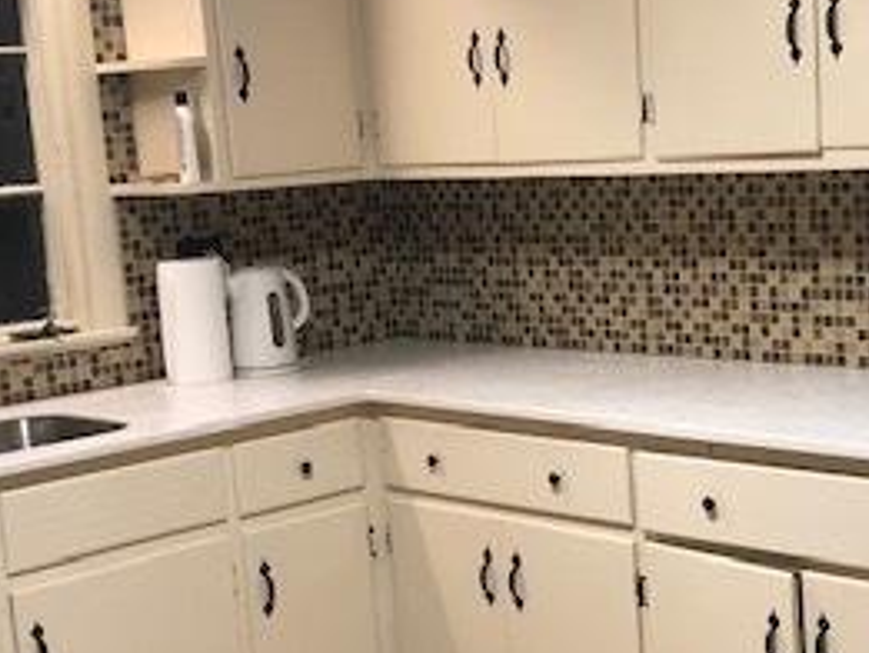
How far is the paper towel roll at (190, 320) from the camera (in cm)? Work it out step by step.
Opposite edges: (189, 257), (195, 387)
Actual size ≈ 29.7 cm
Size in the image = √((195 - 189)² + (387 - 257)²) = 130 px
Focal length ≈ 1740 px
Distance = focal length × actual size / size in the image = 1740 × 29.7 / 130 = 397.5 cm
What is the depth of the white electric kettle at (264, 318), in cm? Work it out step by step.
Opposite edges: (270, 264), (270, 372)
Actual size ≈ 25.0 cm
Size in the image = 372 - 264 = 108 px
Distance = focal length × actual size / size in the image = 1740 × 25.0 / 108 = 402.8 cm
